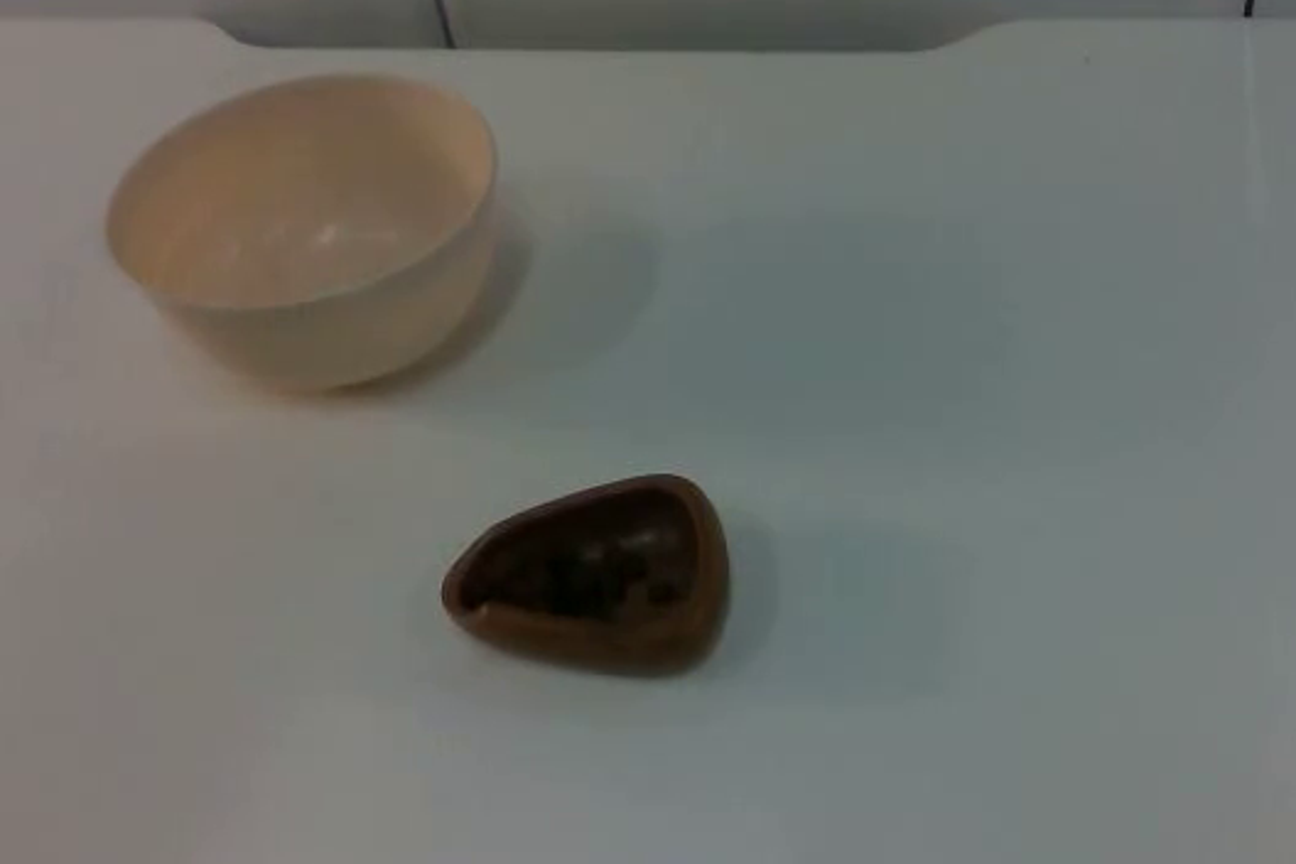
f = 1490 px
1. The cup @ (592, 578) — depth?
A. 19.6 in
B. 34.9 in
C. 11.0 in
A
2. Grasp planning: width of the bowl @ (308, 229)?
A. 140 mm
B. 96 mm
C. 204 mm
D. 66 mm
A
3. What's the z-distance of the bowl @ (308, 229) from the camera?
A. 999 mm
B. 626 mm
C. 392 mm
B
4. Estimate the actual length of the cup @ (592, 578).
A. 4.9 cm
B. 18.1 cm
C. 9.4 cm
C
